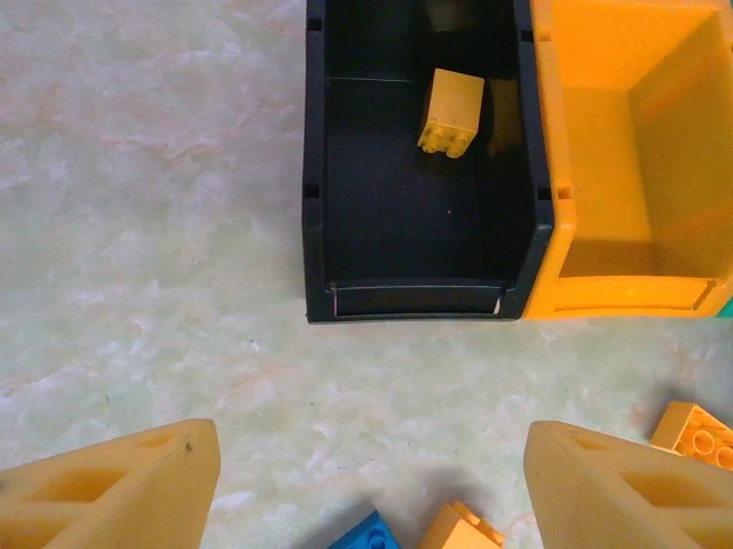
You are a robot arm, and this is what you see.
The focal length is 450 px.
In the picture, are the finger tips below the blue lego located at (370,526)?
No.
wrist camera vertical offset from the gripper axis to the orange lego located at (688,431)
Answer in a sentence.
The tool-frame vertical offset from the gripper line to the orange lego located at (688,431) comes out to 13.7 cm down.
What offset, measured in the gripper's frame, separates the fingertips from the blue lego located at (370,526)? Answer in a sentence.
The TCP reaches the blue lego located at (370,526) after a tool-frame translation of 0.0 cm left, 16.1 cm down and 7.3 cm forward.
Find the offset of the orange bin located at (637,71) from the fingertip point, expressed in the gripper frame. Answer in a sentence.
My fingers reach the orange bin located at (637,71) once I move 17.6 cm right, 4.5 cm up and 26.3 cm forward.
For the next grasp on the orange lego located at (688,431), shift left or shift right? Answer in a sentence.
Relative to the gripper, the orange lego located at (688,431) is on the right.
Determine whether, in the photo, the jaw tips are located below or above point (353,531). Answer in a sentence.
The jaw tips appear above point (353,531) in the photo.
